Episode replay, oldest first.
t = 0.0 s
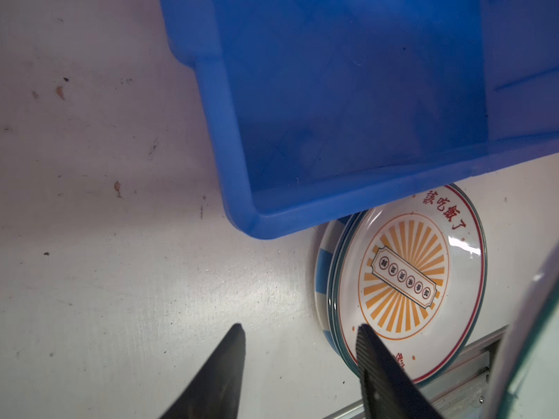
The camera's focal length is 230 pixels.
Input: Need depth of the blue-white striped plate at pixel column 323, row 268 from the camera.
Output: ~7.9 inches
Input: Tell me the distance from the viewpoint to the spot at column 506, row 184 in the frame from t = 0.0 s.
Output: ~12.2 inches
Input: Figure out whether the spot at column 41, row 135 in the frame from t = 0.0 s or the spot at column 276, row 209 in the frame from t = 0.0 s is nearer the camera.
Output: The spot at column 276, row 209 in the frame from t = 0.0 s
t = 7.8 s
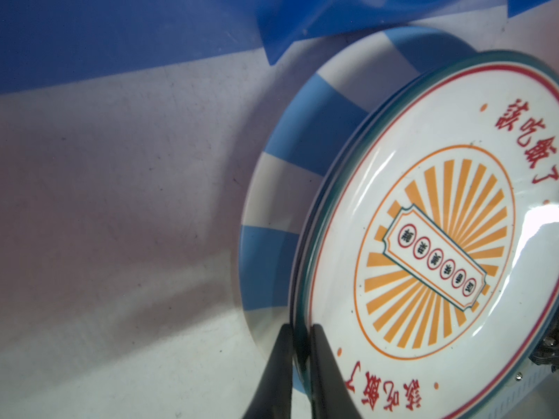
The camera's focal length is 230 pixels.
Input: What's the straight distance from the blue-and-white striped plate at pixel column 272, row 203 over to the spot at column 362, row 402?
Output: ~4.4 inches
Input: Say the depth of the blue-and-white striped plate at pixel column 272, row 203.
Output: ~3.9 inches
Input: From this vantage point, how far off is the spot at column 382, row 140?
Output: ~3.5 inches
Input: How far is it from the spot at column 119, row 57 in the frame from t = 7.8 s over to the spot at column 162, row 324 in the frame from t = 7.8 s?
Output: ~4.0 inches
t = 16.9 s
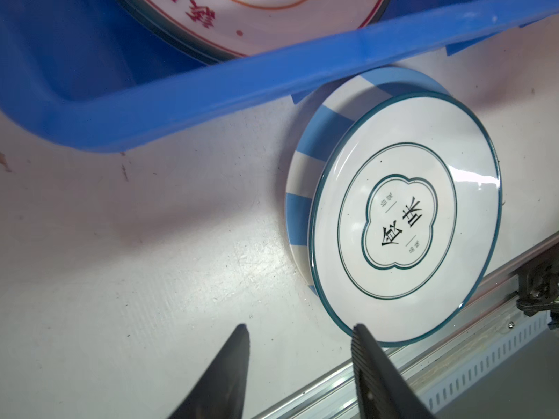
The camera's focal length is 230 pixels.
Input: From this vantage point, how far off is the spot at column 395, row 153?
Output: ~7.2 inches
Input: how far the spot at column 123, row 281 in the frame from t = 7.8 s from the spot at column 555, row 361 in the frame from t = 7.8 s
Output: ~16.5 inches
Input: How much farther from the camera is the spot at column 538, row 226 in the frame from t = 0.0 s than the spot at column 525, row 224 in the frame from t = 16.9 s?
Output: 2.9 inches
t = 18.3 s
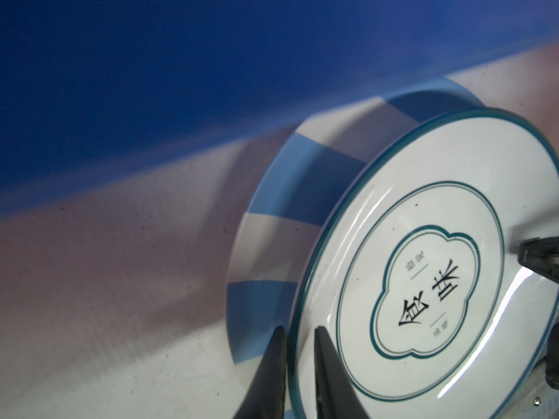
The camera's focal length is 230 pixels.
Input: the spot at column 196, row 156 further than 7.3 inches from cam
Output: No
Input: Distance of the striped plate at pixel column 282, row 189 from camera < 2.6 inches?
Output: No
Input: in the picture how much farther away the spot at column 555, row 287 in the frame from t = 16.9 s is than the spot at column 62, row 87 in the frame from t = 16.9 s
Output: ~8.2 inches
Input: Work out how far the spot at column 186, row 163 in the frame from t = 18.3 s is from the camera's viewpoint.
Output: ~3.9 inches
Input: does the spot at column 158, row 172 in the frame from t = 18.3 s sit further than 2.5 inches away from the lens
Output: Yes
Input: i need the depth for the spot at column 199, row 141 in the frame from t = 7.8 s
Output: ~3.9 inches
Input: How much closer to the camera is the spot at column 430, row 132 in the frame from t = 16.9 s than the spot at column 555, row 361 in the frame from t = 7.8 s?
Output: 2.1 inches
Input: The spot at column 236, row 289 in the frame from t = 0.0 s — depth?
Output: ~8.1 inches
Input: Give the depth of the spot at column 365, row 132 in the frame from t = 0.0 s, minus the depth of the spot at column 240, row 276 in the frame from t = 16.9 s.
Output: 1.5 inches
